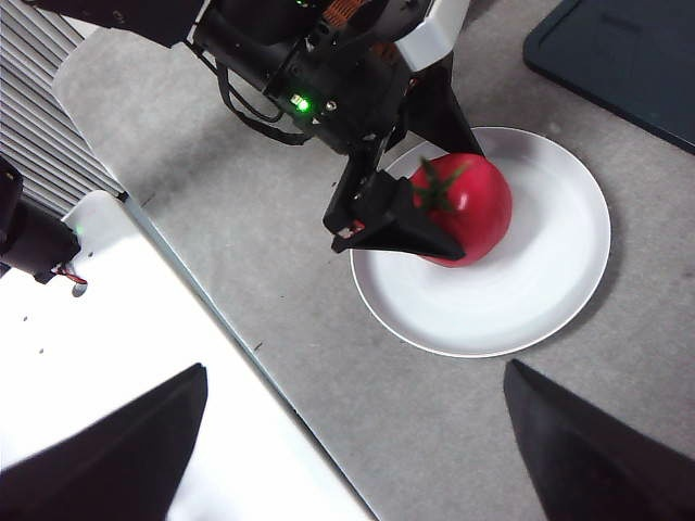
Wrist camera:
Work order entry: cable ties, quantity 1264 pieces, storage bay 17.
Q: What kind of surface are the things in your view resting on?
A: They are on a mottled grey tabletop, next to a white surface.
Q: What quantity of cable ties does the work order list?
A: The work order lists 1264 pieces.
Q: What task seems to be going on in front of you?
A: Picking or placing a tomato
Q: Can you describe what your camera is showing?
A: Another black robot gripper holds a red tomato with a green top over a white plate on a grey surface, with part of a dark tray-like object at the upper right and the dark tips of your own gripper along the bottom.
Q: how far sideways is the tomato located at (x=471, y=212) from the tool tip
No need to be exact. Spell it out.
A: Seven centimetres to the right.
